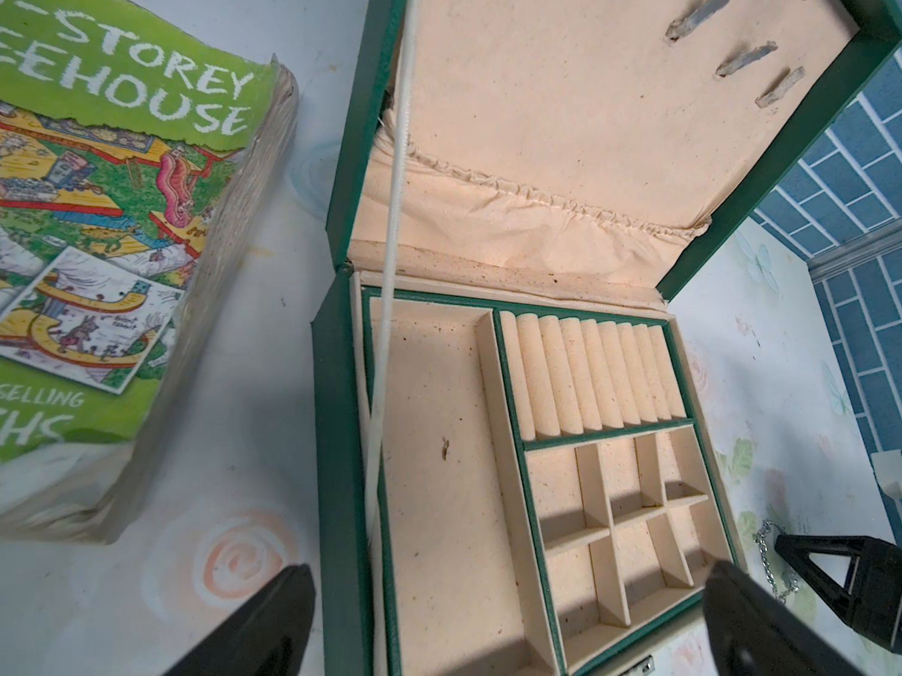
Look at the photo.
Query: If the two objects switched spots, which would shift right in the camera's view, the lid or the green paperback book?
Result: the green paperback book
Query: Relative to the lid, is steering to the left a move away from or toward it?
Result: away from
